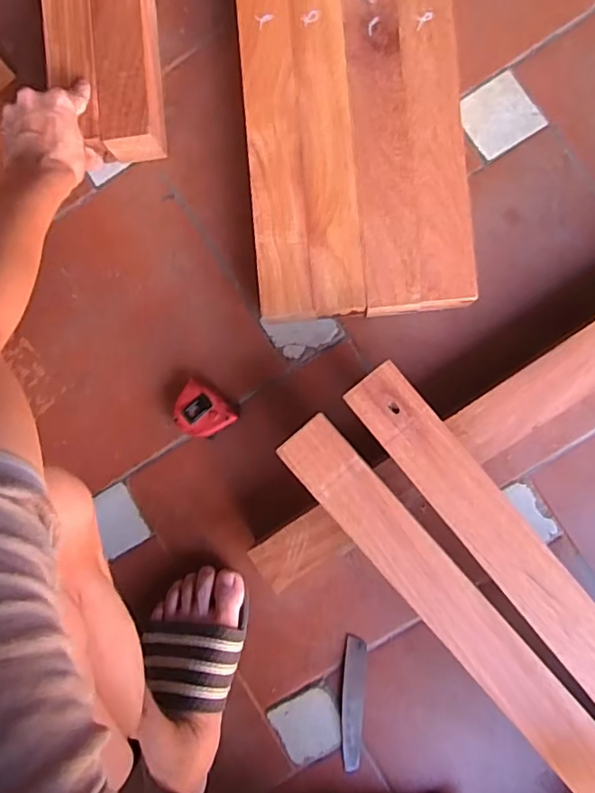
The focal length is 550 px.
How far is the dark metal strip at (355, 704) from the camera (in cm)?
59.0
